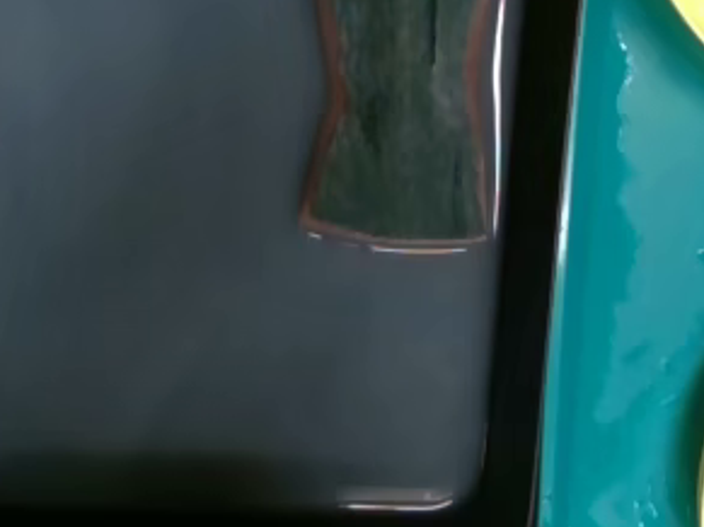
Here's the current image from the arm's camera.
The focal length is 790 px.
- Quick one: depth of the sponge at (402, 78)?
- 21.9 centimetres.
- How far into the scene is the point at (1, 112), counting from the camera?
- 23.8 centimetres.
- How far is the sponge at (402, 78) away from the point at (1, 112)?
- 11.6 centimetres.
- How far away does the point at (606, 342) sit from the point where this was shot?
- 25.6 centimetres.
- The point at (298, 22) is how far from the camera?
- 23.6 centimetres.
